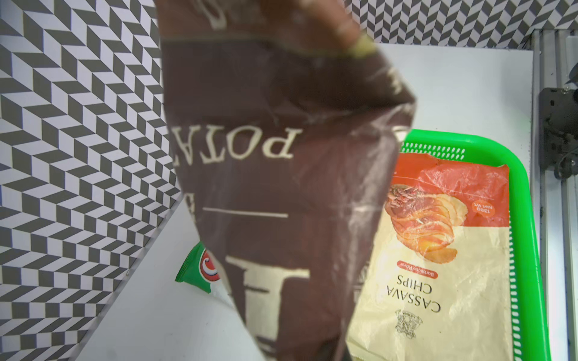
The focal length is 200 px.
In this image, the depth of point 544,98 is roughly 41.9 cm.
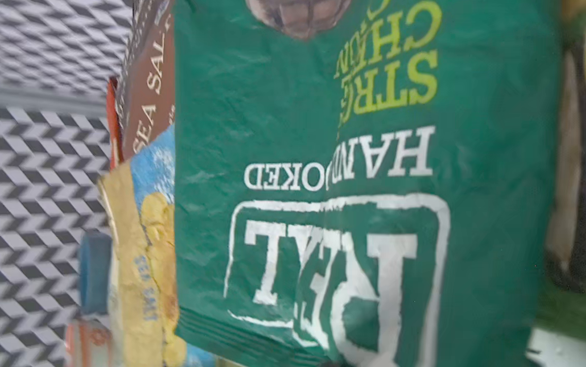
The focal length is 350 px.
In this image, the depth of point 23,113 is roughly 73.0 cm.
